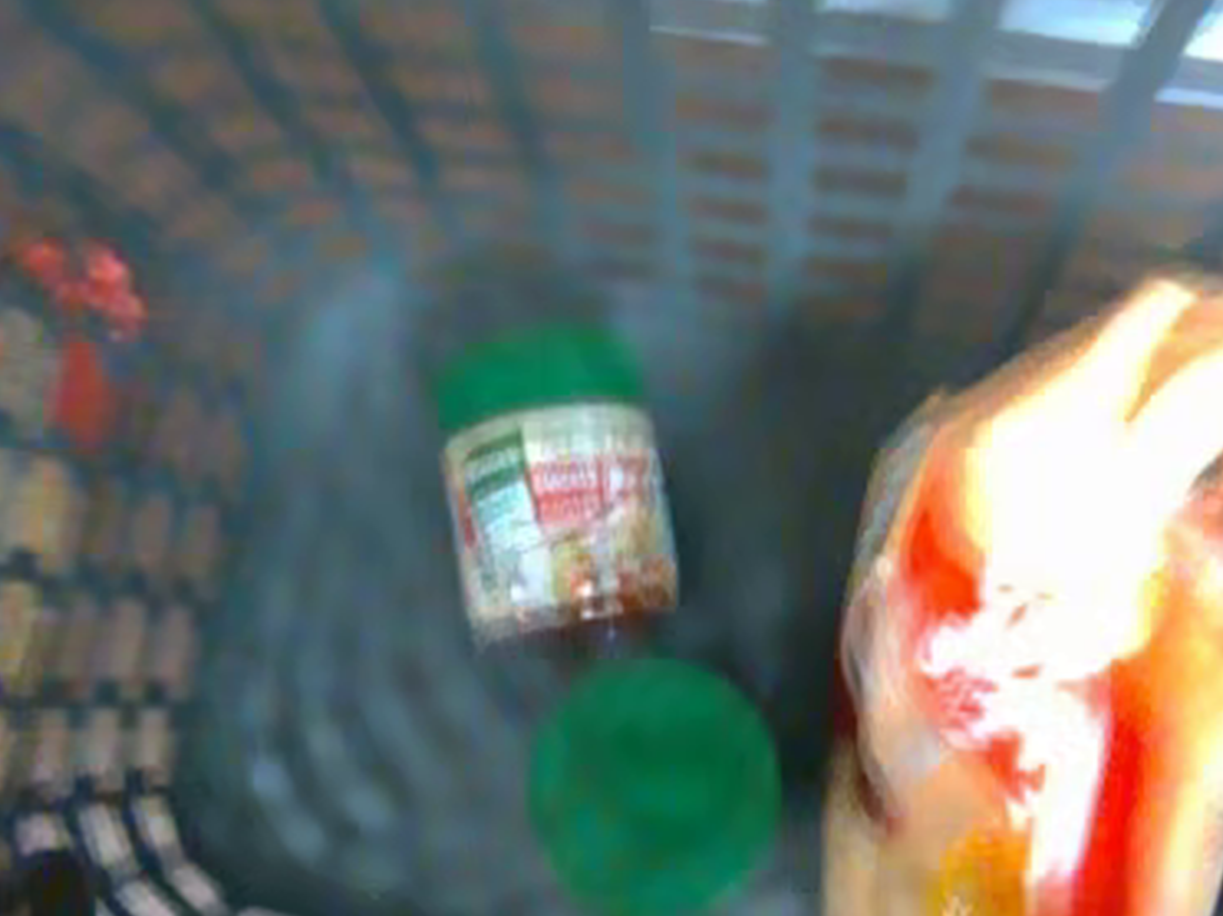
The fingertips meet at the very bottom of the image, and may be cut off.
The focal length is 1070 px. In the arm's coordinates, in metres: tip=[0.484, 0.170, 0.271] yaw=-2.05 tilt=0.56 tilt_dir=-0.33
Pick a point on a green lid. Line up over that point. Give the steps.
Green lid: at (651, 762)
Spot straight below the gripper: (736, 735)
Offset right in the image ≈ -0.022 m
Offset up in the image ≈ -0.007 m
Image right, in the arm's axes = (cos(yaw), sin(yaw)) = (cos(-2.05), sin(-2.05)) = (-0.461, -0.887)
Image up, in the arm's axes = (-sin(yaw), cos(yaw)) = (0.887, -0.461)
Move = offset right · image right + offset up · image up = -0.022 · (-0.461, -0.887) + (-0.007) · (0.887, -0.461) = (0.004, 0.023) m
Goal = tip + move = (0.484, 0.170) + (0.004, 0.023) = (0.488, 0.193) m
Distance to move = √(0.004² + 0.023²) = 0.023 m
Lined up before the move (within 0.02 m)? 0.023 ≥ 0.02, so no
